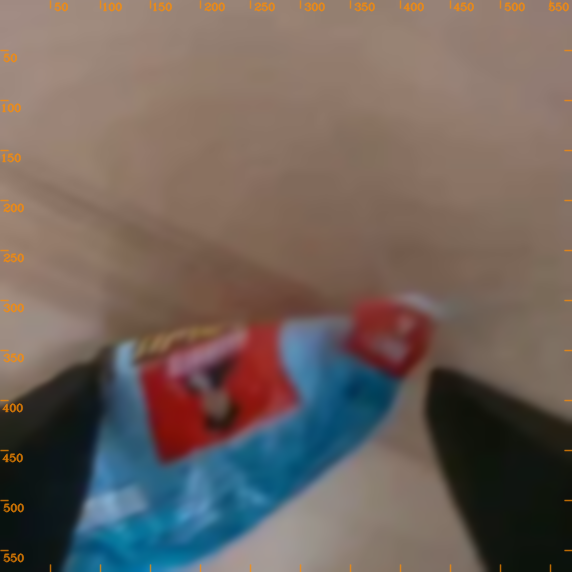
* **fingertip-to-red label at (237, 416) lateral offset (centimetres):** left by 0.7
